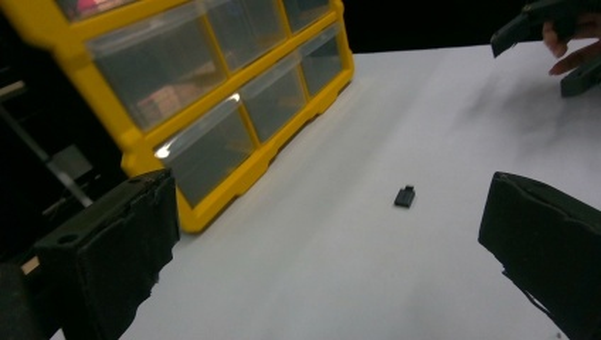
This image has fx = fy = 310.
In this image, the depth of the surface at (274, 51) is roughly 38.6 centimetres.
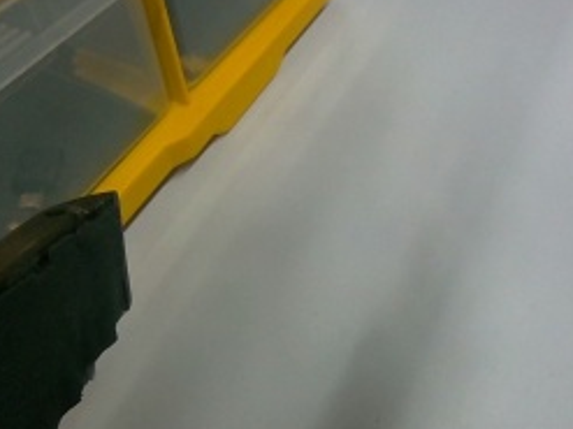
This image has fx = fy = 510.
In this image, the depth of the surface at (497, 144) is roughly 22.9 centimetres.
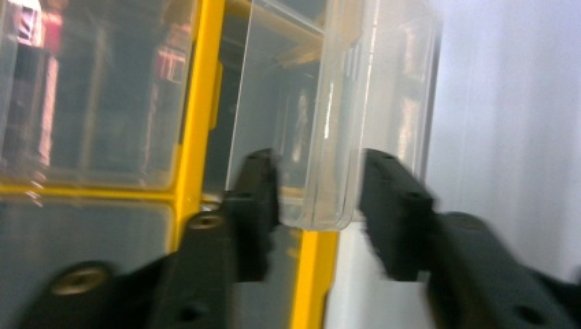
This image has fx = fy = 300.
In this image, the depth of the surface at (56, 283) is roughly 5.5 centimetres.
